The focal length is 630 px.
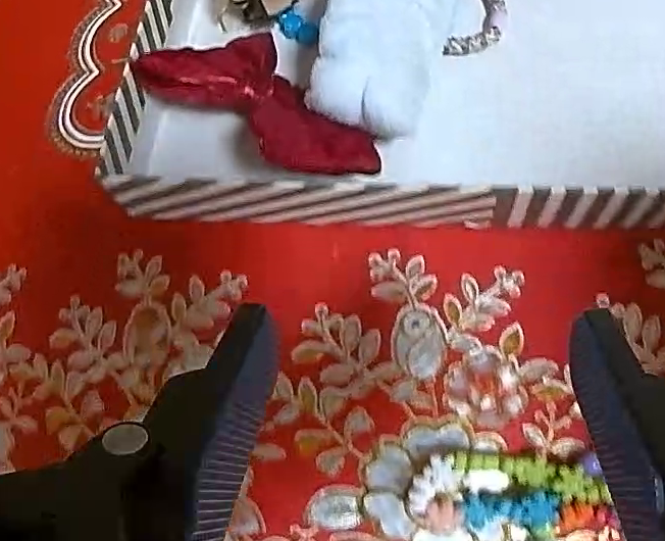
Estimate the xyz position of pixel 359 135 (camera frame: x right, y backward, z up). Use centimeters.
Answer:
(0.9, -22.3, 4.9)

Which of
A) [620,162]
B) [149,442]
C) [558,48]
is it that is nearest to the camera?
[149,442]

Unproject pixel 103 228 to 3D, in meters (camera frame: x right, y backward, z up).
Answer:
(-0.098, -0.257, 0.015)

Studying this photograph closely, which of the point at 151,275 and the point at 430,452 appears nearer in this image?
the point at 430,452

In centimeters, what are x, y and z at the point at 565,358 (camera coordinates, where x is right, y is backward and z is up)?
(8.2, -21.3, -3.3)

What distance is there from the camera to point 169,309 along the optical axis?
24.0 cm

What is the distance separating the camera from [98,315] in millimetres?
243

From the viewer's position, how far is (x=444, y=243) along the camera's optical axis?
0.23m

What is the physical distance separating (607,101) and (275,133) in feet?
0.46

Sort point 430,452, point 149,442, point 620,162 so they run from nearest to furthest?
point 149,442
point 430,452
point 620,162

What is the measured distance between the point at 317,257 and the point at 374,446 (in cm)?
7.4

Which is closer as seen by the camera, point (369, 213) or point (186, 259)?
point (369, 213)

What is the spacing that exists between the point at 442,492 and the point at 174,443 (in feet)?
0.44

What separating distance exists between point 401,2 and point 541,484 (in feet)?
0.60

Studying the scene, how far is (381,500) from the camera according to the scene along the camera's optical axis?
0.21m

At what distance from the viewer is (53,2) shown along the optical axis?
0.31 meters

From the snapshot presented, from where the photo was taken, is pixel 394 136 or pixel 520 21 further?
pixel 520 21

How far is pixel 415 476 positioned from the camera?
207 mm

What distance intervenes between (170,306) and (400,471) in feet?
0.35

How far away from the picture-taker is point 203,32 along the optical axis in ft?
0.93

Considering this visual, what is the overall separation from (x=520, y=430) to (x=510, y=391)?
1.4 cm

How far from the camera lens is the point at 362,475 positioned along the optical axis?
210mm

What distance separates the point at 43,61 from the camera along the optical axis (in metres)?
0.30
